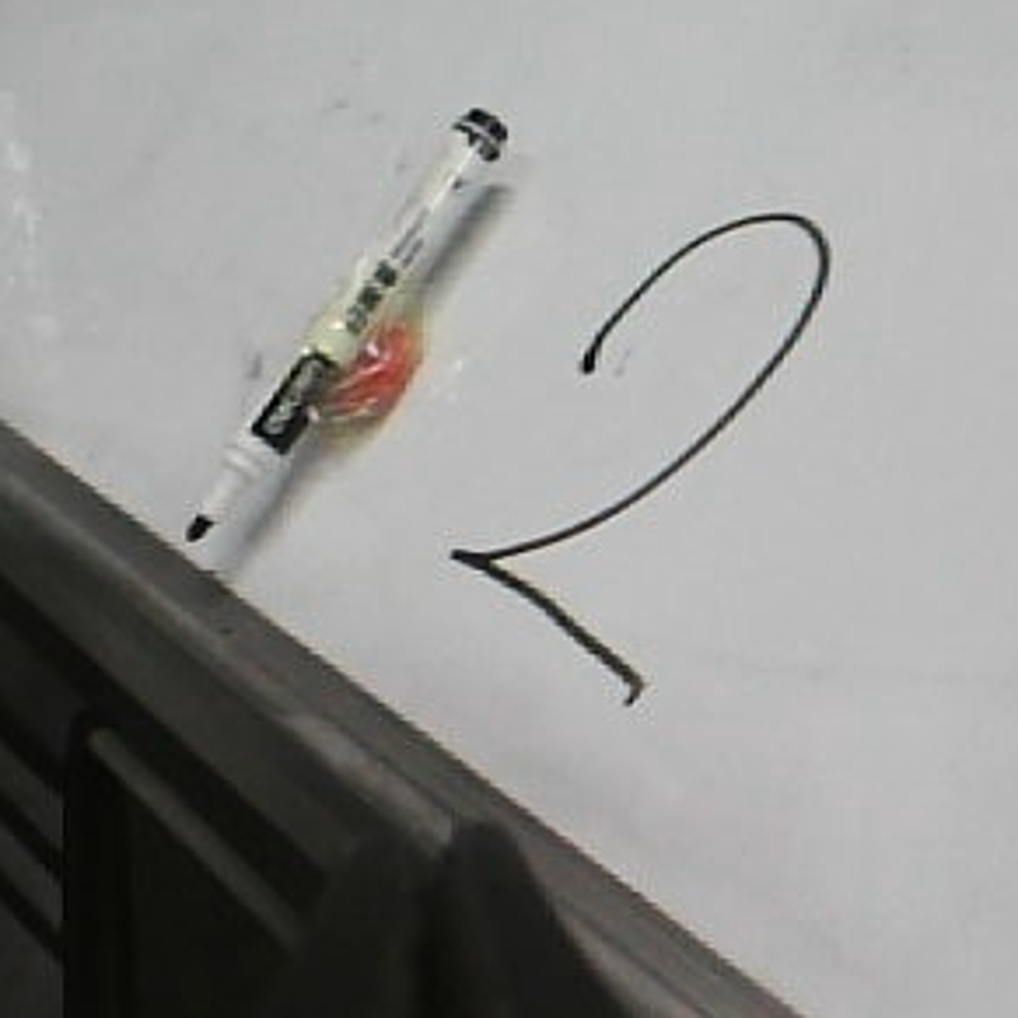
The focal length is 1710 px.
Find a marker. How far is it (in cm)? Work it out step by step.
Location: (260, 456)
Endpoints: (199, 542), (495, 117)
Span in the image = √((495 - 199)² + (542 - 117)²) = 518 px
True span ≈ 13.8 cm
Depth = focal length · true span / span in the image = 1710 · 13.8 / 518 = 45.6 cm
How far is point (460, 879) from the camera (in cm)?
10.3
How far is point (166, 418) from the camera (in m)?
0.518
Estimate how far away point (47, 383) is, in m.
0.571
